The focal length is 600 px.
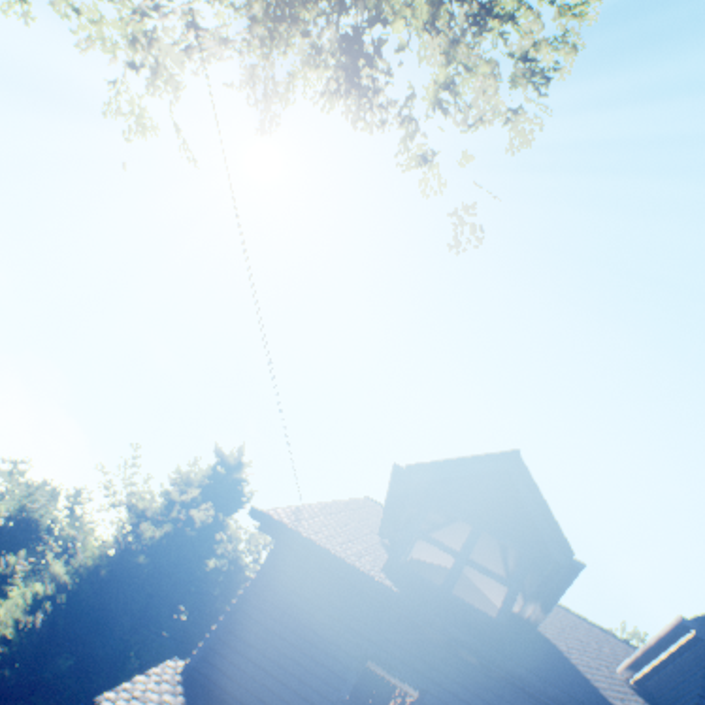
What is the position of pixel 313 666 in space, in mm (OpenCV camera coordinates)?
(-543, 4551, 8438)

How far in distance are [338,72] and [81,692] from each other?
3848 centimetres

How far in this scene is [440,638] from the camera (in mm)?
8748

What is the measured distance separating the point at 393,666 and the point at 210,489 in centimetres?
3647

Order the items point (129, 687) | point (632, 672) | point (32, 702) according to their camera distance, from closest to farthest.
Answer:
point (129, 687)
point (632, 672)
point (32, 702)

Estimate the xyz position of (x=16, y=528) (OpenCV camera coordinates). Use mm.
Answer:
(-38212, 20477, 68365)

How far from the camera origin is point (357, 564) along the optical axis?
9418mm

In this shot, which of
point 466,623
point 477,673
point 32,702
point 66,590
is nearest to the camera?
point 477,673

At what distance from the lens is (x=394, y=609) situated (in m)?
9.00

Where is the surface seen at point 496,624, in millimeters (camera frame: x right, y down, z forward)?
(2287, 4348, 9261)

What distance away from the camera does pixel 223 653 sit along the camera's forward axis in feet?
27.8

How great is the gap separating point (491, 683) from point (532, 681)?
2.09 feet

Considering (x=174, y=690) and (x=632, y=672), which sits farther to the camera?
(x=632, y=672)

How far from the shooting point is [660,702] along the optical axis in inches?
389

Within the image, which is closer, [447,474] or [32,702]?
[447,474]

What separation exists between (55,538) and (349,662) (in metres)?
72.9

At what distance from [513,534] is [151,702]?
20.7 ft

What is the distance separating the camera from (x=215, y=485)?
42.8 m

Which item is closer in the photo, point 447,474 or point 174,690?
point 174,690

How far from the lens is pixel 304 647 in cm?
861

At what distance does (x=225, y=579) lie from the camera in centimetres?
5854

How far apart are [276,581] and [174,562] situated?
2933cm

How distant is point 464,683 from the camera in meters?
8.41
